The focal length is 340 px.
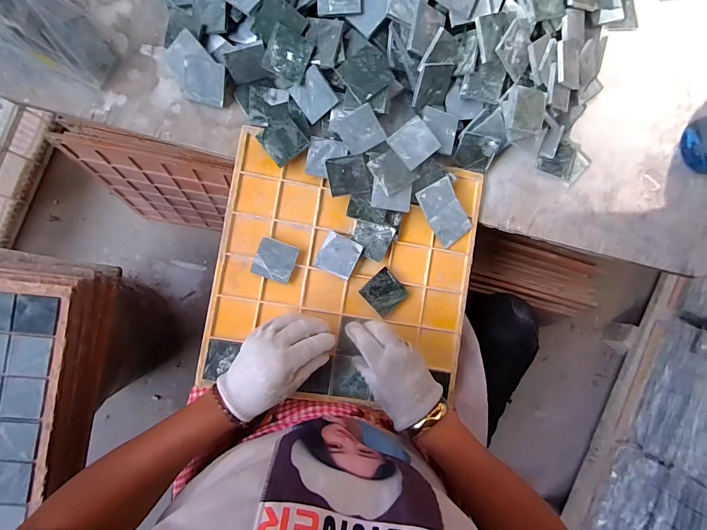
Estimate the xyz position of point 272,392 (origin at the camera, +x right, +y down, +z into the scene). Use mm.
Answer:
(-82, 130, 352)

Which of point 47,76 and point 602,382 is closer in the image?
point 47,76

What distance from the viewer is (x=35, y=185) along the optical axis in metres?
0.788

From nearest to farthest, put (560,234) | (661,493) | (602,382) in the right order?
(560,234) < (661,493) < (602,382)

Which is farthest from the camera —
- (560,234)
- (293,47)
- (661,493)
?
(661,493)

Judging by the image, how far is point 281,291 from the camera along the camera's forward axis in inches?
17.23

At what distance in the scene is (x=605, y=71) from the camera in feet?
1.637

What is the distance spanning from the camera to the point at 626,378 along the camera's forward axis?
0.911m

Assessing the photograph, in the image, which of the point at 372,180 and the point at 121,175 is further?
the point at 121,175

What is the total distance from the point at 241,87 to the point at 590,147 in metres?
0.484

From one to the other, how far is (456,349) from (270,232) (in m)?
0.284

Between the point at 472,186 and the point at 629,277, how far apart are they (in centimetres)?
82.1

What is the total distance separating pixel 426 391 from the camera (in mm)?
364

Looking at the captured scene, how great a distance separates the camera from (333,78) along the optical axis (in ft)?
1.375

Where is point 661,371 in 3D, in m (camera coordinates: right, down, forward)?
(0.768, 0.265, 0.861)

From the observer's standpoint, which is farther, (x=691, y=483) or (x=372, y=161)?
(x=691, y=483)

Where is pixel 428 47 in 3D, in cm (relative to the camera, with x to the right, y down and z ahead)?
(8.5, -24.7, 39.2)

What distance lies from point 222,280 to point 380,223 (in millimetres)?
210

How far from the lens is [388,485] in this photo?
0.277m

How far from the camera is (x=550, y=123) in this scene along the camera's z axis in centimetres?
45.1

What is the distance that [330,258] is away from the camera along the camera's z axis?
17.10 inches

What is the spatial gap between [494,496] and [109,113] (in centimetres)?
61.8

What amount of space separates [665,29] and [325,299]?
0.638m
